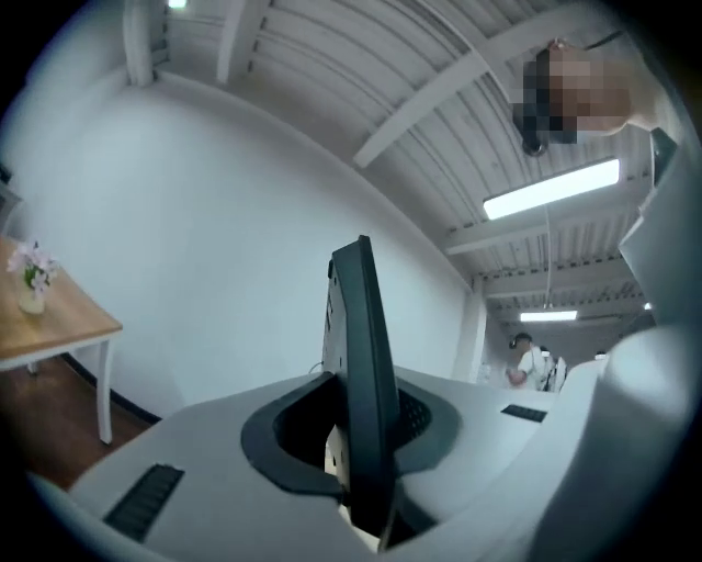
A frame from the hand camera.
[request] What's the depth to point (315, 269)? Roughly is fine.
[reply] approximately 128 cm
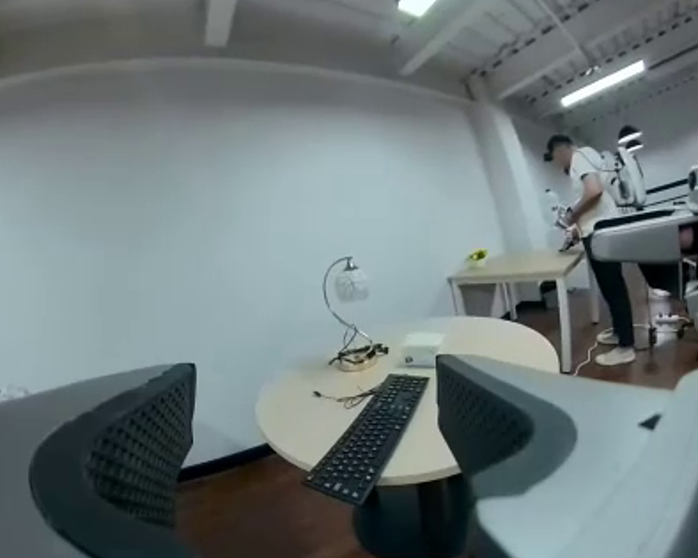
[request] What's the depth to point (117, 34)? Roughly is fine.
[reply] approximately 88 cm
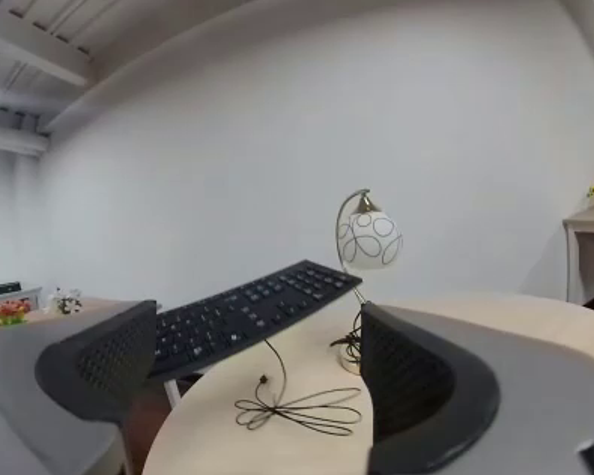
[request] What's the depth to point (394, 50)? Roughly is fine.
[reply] approximately 106 cm
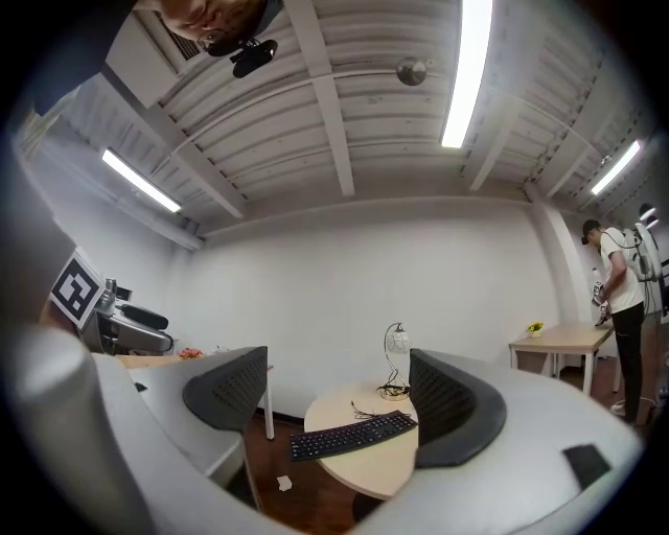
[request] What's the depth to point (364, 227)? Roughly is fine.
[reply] approximately 188 cm
